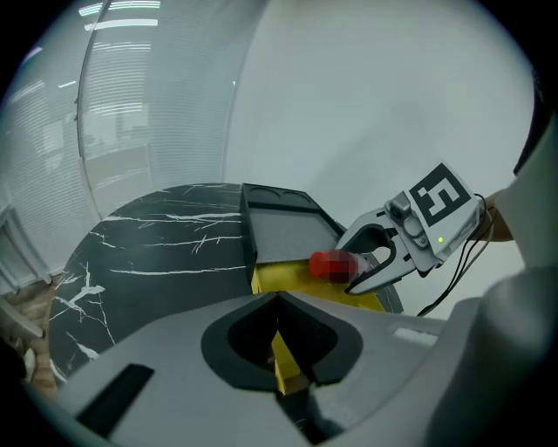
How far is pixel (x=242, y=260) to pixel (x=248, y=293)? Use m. 0.069 m.
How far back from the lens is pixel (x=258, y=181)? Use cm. 111.6 cm.
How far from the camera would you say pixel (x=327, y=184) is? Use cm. 70.0 cm.
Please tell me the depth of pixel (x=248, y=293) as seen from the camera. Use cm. 19.5 cm.
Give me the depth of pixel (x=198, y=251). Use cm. 23.1 cm.
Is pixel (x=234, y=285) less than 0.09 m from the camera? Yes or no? No.
